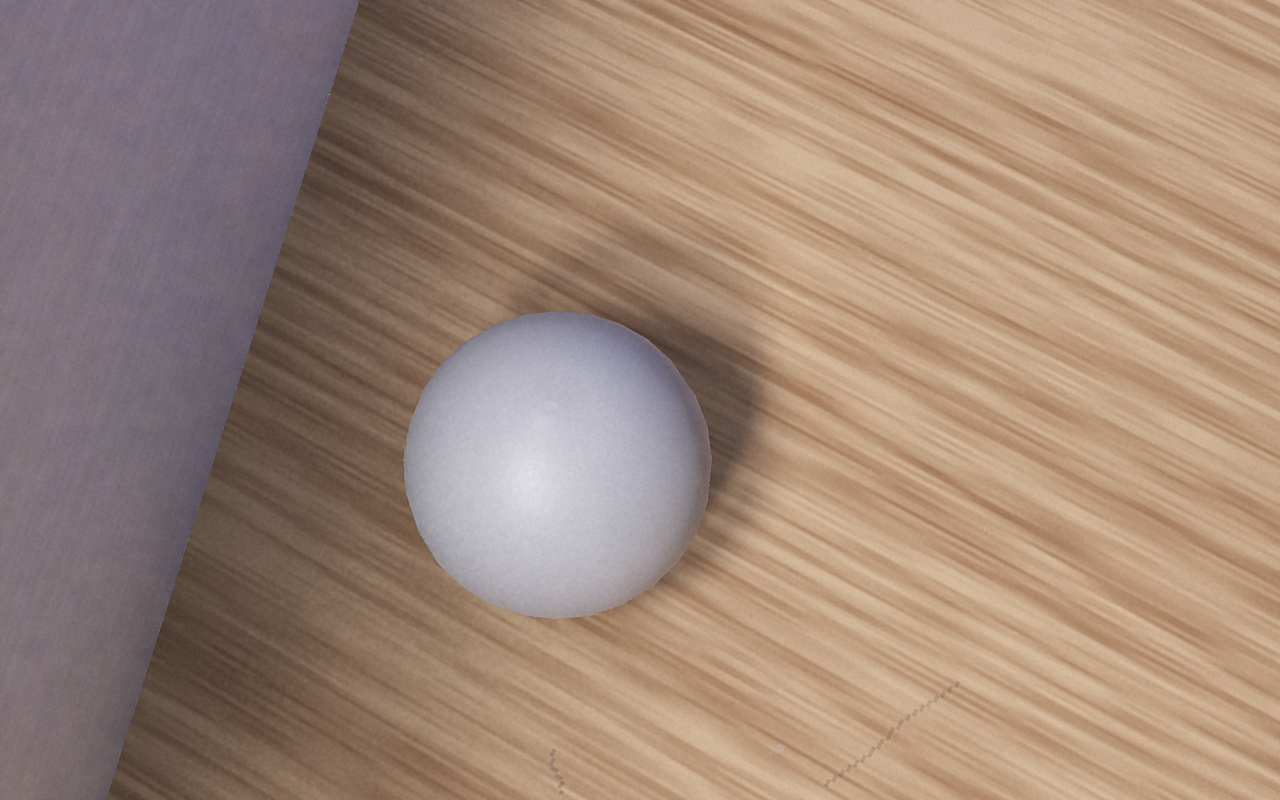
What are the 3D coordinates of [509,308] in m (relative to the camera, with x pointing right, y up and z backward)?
(-0.027, 0.019, -0.401)

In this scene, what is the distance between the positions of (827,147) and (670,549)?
0.11 meters

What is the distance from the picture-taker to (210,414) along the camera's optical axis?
0.38 m

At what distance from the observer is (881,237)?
1.334 feet

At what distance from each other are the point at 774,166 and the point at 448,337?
0.08m

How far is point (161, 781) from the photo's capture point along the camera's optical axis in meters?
0.36

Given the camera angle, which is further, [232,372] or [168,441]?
[232,372]

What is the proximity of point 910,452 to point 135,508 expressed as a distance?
0.495ft

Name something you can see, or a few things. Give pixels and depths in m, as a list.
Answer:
- ball (557,465): 0.330 m

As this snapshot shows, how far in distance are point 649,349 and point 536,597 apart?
1.92 inches

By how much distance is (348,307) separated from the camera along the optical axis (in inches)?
15.80

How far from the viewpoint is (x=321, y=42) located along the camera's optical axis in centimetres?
40.6

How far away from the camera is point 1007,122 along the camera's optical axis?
1.366 feet

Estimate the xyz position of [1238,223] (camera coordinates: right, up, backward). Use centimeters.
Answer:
(12.6, 3.7, -40.7)

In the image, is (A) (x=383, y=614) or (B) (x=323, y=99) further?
(B) (x=323, y=99)

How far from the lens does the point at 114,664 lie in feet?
1.16

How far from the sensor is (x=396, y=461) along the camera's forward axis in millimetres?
389

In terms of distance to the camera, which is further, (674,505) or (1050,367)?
(1050,367)
